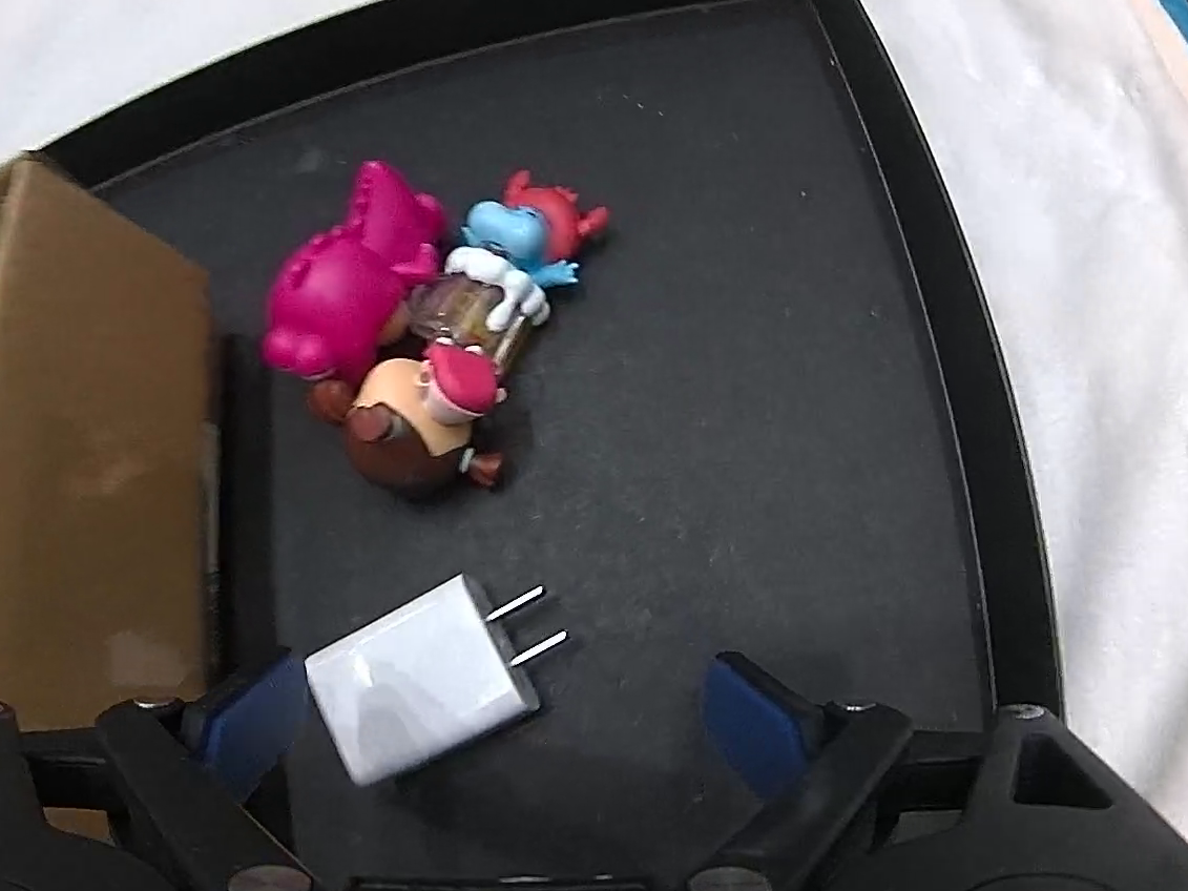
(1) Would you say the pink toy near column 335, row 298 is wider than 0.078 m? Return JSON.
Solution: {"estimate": false}
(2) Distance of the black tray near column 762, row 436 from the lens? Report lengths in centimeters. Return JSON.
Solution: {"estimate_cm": 19.6}
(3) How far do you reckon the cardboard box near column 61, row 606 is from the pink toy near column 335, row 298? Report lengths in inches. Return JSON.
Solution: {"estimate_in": 4.2}
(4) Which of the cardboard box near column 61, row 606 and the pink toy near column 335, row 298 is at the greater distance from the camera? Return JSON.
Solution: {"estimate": "pink toy"}
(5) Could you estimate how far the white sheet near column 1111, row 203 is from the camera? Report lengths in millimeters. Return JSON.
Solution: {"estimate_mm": 180}
